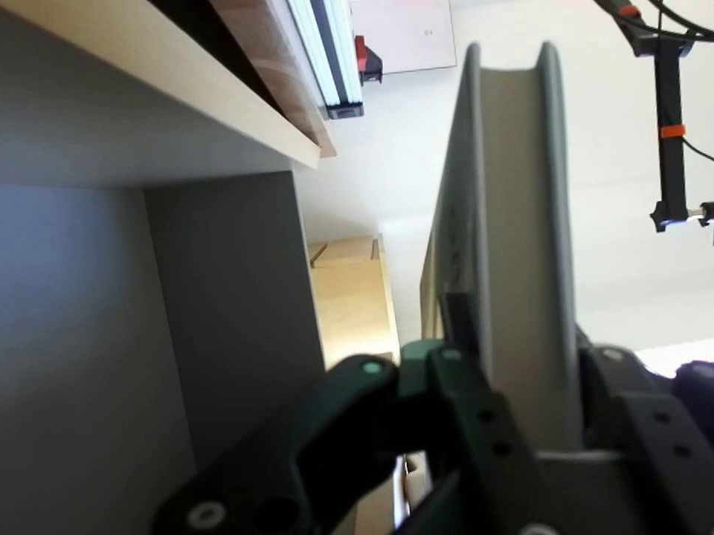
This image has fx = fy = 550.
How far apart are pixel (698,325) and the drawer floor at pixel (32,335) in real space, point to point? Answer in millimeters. about 2671 mm
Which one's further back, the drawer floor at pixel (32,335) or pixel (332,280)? pixel (332,280)
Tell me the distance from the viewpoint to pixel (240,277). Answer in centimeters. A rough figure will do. about 58 cm
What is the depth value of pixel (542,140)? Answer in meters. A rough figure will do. about 0.14 m
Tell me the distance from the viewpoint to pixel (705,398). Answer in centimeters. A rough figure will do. about 11 cm
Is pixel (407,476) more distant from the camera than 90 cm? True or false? false
